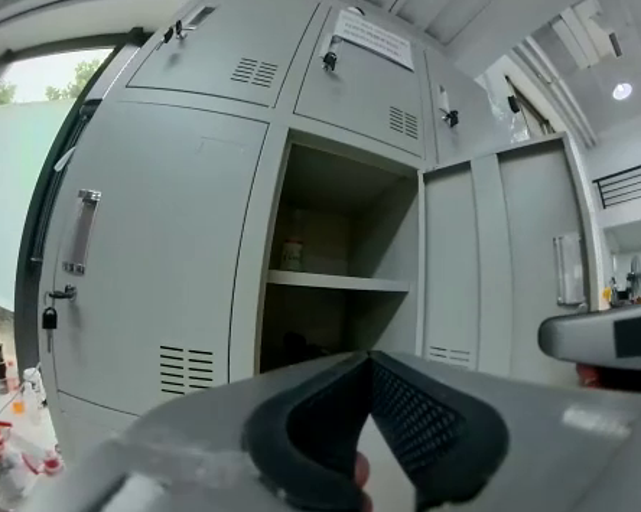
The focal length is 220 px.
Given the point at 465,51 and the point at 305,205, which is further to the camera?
the point at 465,51

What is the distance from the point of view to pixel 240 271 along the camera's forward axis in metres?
0.263

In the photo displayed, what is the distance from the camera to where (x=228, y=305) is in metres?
0.255

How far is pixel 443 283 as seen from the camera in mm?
308

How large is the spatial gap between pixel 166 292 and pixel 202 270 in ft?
0.166

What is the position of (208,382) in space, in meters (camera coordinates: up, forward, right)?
(-0.152, 0.238, -0.137)

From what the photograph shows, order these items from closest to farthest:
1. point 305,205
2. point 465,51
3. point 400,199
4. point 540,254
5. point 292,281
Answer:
1. point 540,254
2. point 292,281
3. point 400,199
4. point 305,205
5. point 465,51

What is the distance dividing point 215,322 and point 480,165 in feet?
1.402

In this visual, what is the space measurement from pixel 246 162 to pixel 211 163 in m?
0.046

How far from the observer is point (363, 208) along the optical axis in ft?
2.001

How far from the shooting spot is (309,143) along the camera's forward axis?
0.324 meters

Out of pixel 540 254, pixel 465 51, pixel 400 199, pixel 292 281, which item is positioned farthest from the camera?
pixel 465 51

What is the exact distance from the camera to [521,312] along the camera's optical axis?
210 mm

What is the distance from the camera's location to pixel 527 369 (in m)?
0.189

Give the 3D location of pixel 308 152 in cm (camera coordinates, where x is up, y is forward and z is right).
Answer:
(17.7, 35.1, -2.5)

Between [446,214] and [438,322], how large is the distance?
0.587 feet

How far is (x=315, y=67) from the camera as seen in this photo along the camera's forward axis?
1.046ft

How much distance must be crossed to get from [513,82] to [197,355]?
4.434 metres

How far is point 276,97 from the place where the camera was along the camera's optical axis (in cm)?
29.5

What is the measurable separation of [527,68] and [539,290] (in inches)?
161.19

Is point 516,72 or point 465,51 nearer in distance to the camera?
point 465,51

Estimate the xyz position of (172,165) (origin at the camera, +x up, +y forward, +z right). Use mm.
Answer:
(112, 251, -196)
